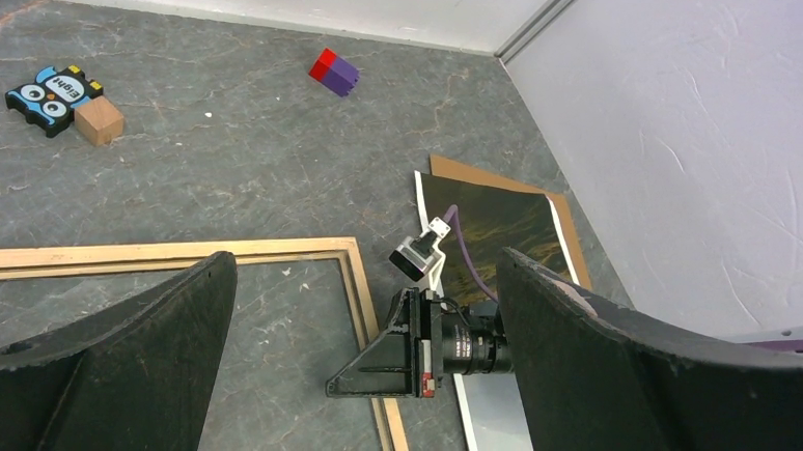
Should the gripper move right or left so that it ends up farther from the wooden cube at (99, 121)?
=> right
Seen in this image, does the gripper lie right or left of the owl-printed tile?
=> right
